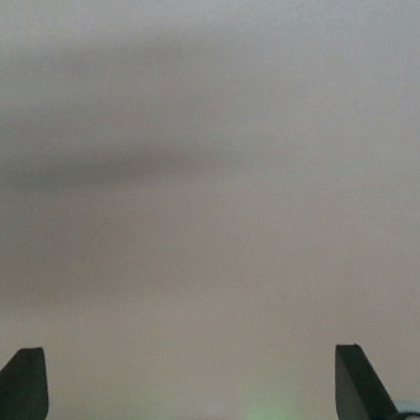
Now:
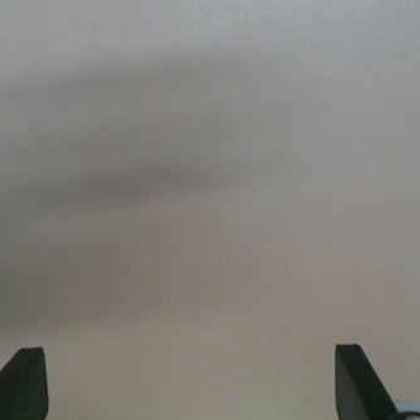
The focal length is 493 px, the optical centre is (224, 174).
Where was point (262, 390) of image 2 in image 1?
[257, 366]
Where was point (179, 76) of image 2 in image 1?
[188, 48]
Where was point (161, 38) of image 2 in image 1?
[171, 8]
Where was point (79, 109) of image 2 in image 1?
[84, 78]
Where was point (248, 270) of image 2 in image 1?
[249, 247]
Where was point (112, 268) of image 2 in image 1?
[112, 241]
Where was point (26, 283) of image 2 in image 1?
[24, 254]
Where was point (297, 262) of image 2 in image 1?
[299, 240]
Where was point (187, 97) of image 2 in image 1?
[195, 69]
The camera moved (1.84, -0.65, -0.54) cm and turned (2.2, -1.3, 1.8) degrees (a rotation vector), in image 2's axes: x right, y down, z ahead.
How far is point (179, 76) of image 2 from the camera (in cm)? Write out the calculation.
In image 1: (188, 48)
Lens distortion: small
Corrected for the turn = (188, 48) rotated by (-2.2, 1.3, -1.8) degrees = (196, 69)
Shift in x = 196 − 179 = 17 px
Pixels from centre = 196 − 224 = -28 px
Depth = (focal length × move right − pixels from centre × move ahead) ÷ shift = (493 × 1.84 − (-28) × (-0.54)) ÷ 17 = (907.12 − 15.12) ÷ 17 = 892 ÷ 17 = 52.5 cm
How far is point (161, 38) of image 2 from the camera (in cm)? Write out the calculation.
In image 1: (171, 8)
Lens distortion: small
Corrected for the turn = (171, 8) rotated by (-2.2, 1.3, -1.8) degrees = (178, 31)
Shift in x = 178 − 161 = 17 px
Pixels from centre = 178 − 224 = -46 px
Depth = (focal length × move right − pixels from centre × move ahead) ÷ shift = (493 × 1.84 − (-46) × (-0.54)) ÷ 17 = (907.12 − 24.84) ÷ 17 = 882.28 ÷ 17 = 51.9 cm
